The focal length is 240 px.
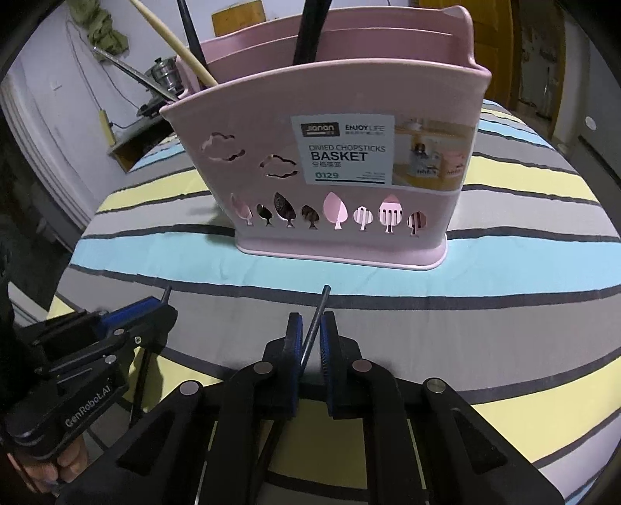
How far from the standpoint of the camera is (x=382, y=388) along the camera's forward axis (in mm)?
65

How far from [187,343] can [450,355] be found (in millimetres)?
151

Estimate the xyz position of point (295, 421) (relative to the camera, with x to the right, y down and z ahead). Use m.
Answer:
(-0.007, 0.078, 0.097)

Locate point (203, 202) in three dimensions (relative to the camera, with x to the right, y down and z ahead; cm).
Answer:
(-10.1, -5.6, 20.8)

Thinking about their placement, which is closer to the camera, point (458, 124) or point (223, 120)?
point (458, 124)

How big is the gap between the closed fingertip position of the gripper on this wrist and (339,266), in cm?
3.9

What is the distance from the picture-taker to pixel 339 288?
13.3 cm

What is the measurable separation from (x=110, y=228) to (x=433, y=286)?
0.364 m

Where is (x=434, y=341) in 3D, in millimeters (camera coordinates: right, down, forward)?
(63, 41, 104)

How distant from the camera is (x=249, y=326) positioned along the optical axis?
130 millimetres

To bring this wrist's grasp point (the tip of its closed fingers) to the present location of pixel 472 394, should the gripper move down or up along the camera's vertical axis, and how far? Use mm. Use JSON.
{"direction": "down", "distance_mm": 29}

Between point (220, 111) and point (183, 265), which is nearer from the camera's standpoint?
point (220, 111)

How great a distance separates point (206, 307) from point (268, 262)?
0.050 m

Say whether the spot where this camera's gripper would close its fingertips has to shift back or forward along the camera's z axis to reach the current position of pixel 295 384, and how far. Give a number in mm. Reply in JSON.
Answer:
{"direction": "back", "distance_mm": 56}

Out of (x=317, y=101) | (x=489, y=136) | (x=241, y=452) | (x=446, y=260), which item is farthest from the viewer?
(x=489, y=136)

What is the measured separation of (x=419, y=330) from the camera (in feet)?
0.359

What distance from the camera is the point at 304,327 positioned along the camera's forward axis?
124 mm

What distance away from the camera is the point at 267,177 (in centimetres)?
10.8

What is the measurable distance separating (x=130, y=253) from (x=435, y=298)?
0.266 m

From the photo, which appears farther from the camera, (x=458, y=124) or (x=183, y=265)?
(x=183, y=265)

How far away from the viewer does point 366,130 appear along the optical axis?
0.075 metres

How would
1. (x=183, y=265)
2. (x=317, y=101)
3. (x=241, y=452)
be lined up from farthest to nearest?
1. (x=183, y=265)
2. (x=317, y=101)
3. (x=241, y=452)

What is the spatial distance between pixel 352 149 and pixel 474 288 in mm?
101

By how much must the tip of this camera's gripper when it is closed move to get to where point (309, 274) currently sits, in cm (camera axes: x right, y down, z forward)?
(-0.1, -2.9, 1.3)

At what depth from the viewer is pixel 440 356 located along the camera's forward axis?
0.325 ft

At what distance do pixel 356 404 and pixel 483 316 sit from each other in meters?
0.091

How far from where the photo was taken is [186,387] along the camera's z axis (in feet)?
0.210
